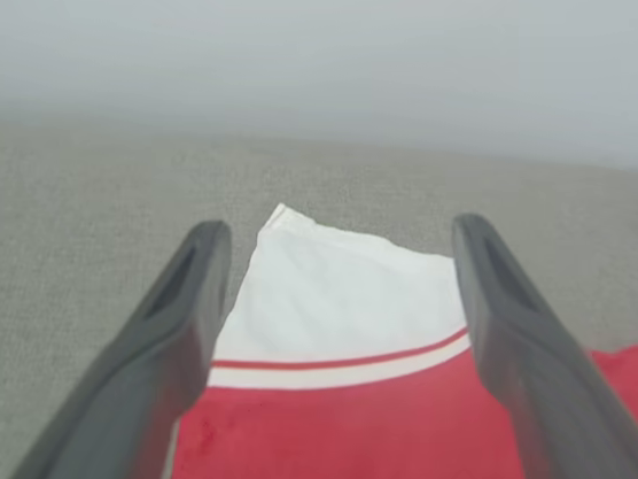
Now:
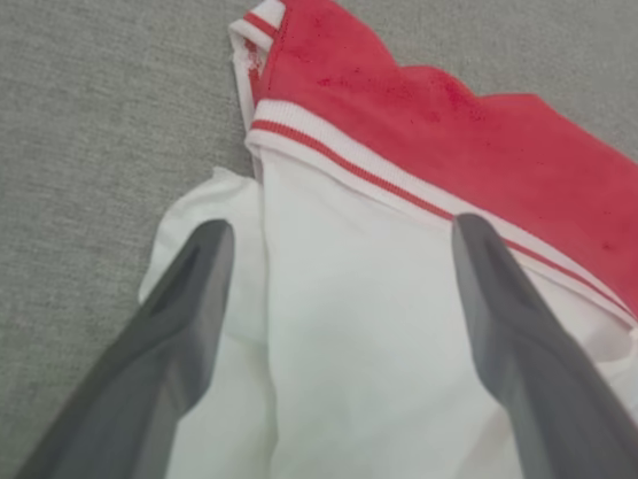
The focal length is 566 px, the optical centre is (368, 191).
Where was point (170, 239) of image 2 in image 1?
out of view
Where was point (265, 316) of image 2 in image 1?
out of view
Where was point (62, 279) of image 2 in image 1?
out of view
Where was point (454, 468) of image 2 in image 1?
out of view
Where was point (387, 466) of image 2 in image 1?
out of view
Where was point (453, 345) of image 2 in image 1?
out of view
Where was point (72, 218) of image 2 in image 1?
out of view
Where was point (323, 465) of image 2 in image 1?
out of view
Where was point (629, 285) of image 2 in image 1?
out of view
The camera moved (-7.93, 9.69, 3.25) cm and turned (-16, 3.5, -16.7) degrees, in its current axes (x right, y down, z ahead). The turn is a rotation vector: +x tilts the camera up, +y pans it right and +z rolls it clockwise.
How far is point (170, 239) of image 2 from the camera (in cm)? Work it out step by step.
Same point in image 1: out of view, so can't triangulate
Estimated depth ≈ 15.8 cm
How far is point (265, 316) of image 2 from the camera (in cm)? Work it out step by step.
Same point in image 1: out of view, so can't triangulate
Estimated depth ≈ 15.9 cm
